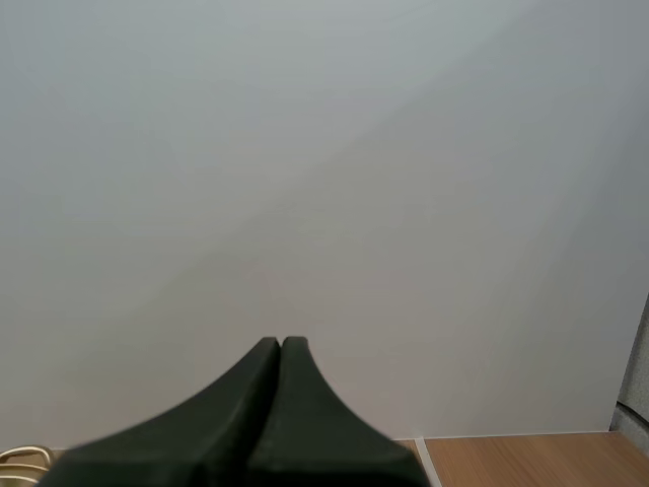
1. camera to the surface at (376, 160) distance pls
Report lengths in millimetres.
388 mm, roughly.
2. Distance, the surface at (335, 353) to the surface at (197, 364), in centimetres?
It's about 16.1 cm.
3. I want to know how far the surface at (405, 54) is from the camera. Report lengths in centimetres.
Depth: 35.7 cm.
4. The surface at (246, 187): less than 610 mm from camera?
yes
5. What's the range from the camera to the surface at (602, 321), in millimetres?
I'd say 462 mm.
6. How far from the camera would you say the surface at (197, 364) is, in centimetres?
The depth is 45.6 cm.
